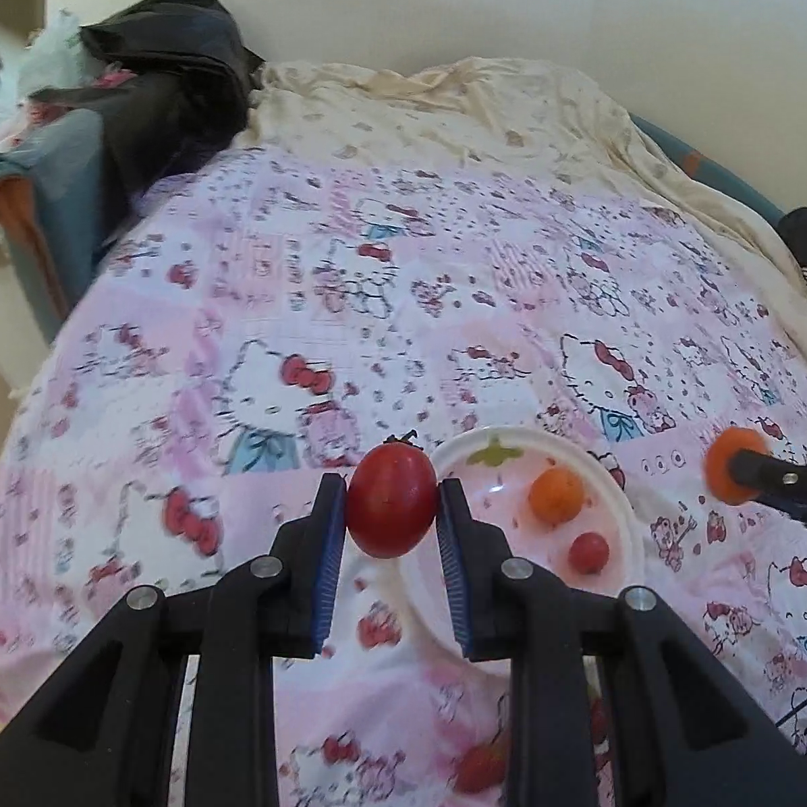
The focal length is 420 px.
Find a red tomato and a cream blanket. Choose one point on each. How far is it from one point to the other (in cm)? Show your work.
Red tomato: pixel (392, 494), depth ≈ 11.2 cm
Cream blanket: pixel (519, 117), depth ≈ 105.2 cm
Offset across the image ≈ 95.0 cm
Depth offset = 105.2 - 11.2 = 94.0 cm
Total distance = √(offset across the image² + depth offset²) = √(95.0² + 94.0²) = 133.6 cm
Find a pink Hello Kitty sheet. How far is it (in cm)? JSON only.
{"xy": [287, 314], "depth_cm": 38.3}
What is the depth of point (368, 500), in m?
0.113
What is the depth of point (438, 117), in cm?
102.2
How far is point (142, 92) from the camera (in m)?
0.454
